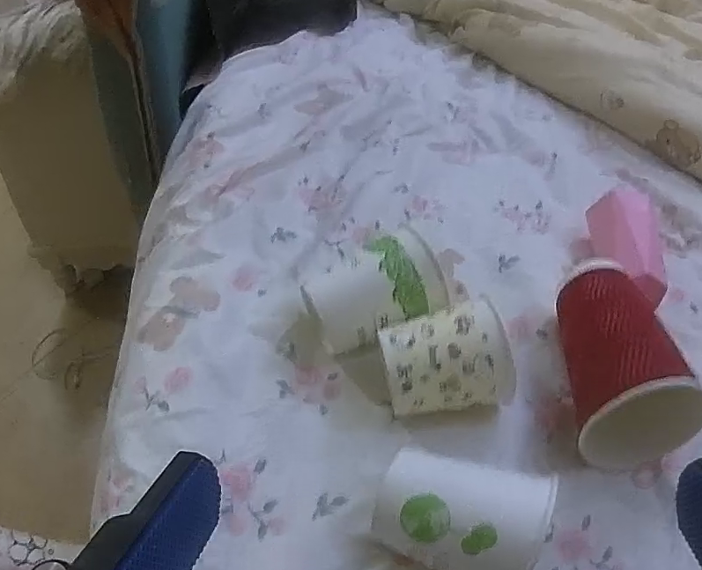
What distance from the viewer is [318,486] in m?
0.299

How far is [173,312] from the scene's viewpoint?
0.371 metres

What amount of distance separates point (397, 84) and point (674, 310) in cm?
41.8

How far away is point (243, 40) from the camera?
2.267ft

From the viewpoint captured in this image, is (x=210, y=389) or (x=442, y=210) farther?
(x=442, y=210)

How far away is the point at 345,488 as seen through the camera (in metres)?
0.298

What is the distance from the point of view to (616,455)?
0.297 m

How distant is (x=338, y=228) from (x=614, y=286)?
0.737 ft

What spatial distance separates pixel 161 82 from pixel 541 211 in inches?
15.92

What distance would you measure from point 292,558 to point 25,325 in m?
1.008

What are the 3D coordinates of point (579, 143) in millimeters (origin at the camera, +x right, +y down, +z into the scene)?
(257, -166, 568)

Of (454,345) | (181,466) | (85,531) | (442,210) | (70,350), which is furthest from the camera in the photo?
(70,350)

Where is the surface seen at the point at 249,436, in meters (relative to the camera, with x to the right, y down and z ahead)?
(-0.063, 0.090, 0.314)

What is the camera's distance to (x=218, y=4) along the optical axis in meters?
0.619

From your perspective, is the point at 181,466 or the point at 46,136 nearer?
the point at 181,466

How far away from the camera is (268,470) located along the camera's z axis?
11.93 inches

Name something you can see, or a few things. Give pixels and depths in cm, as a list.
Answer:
- green-dot cup (461, 524): 23.0 cm

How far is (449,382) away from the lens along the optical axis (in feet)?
0.988
